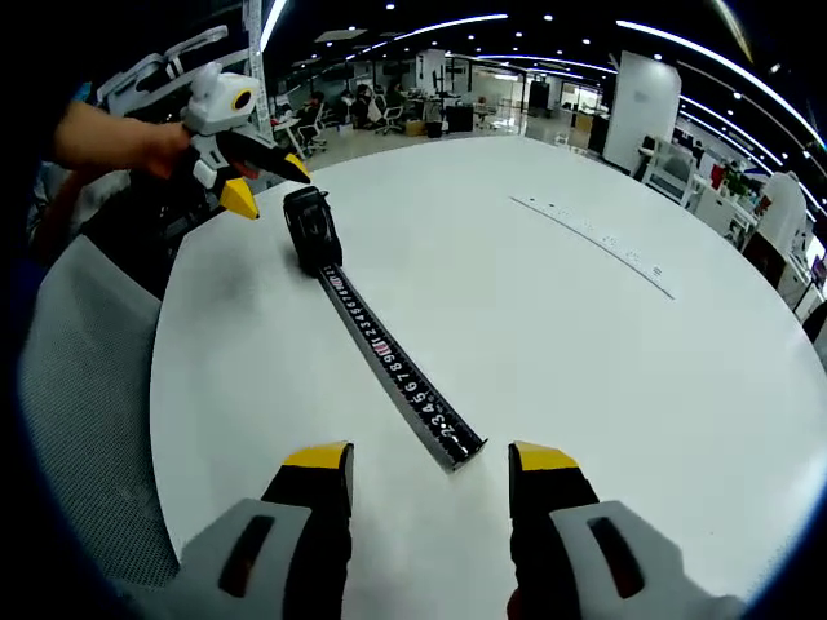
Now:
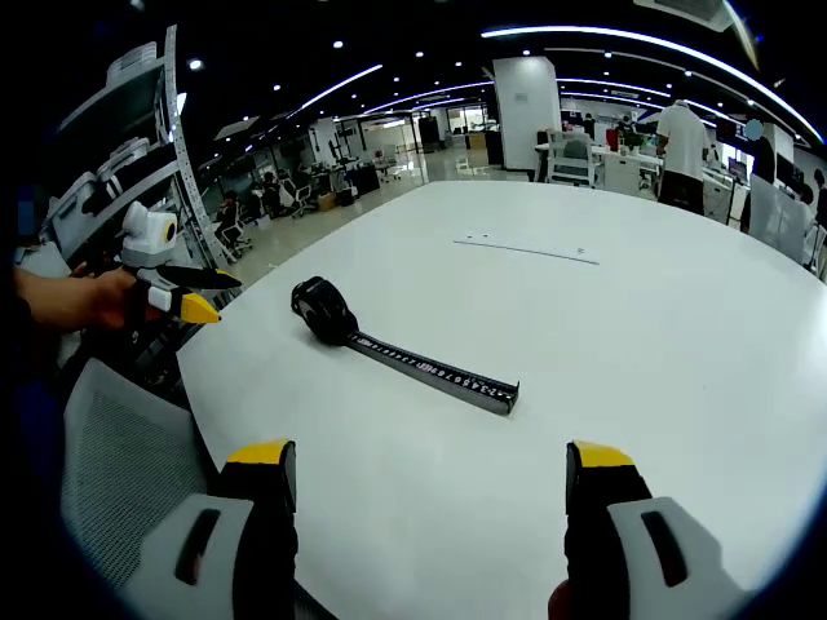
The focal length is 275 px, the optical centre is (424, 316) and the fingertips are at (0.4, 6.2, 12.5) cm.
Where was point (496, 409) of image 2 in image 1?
[440, 459]
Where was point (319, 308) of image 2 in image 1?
[297, 223]
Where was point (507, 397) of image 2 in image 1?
[462, 449]
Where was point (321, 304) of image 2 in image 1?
[299, 218]
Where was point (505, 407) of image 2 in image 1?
[452, 462]
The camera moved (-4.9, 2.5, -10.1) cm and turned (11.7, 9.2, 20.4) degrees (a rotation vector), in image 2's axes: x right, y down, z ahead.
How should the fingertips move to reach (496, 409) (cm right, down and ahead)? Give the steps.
Same point in image 1: (440, 459)
Lens distortion: small
Without the rotation = (440, 459) rotated by (-11.7, -9.2, -20.4) degrees = (462, 527)
Shift in y = 527 − 409 = 118 px
Pixels from centre = 527 − 316 = 211 px
Depth = (focal length × move down − pixels from centre × move ahead) ÷ shift = (275 × 2.5 − 211 × (-10.1)) ÷ 118 = (687.5 − (-2131.1)) ÷ 118 = 2818.6 ÷ 118 = 23.9 cm
Right of the camera ≈ 6.6 cm
Down from the camera ≈ 8.6 cm
Offset = (right, down, depth) − fingertips = (6.6, 8.6, 23.9) − (0.4, 6.2, 12.5) = (6.2, 2.4, 11.4) cm
Would the fingertips close on that exact spot? no
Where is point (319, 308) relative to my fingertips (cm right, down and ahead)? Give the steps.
Same point in image 1: (297, 223)
Lens distortion: too large to triangulate
Depth by eye ≈ 34.0 cm
Right of the camera ≈ -13.7 cm
Down from the camera ≈ -1.1 cm
Offset = (right, down, depth) − fingertips = (-13.7, -1.1, 34.0) − (0.4, 6.2, 12.5) = (-14.1, -7.3, 21.5) cm
Would the fingertips close on that exact spot? no
